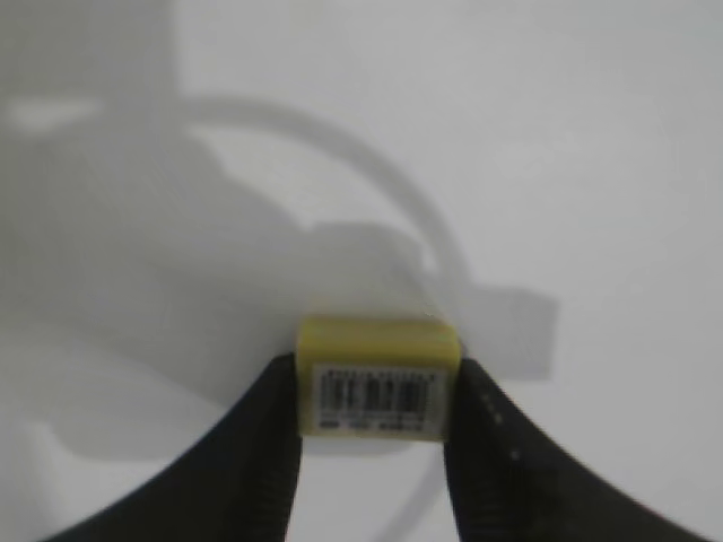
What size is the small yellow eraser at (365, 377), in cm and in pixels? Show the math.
True size: about 3.1 cm
Endpoints: (296, 375), (454, 381)
Apparent size = sqrt((454 - 296)^2 + (381 - 375)^2) = 158 px
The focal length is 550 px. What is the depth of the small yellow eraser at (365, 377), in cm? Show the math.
Distance = focal length * true size / apparent size = 550 * 3.1 / 158 = 10.8 cm
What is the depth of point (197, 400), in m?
0.121
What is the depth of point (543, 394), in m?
0.123
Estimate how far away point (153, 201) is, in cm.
10.6
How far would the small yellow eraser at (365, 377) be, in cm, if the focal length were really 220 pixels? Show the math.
Distance = focal length * true size / apparent size = 220 * 3.1 / 158 = 4.3 cm
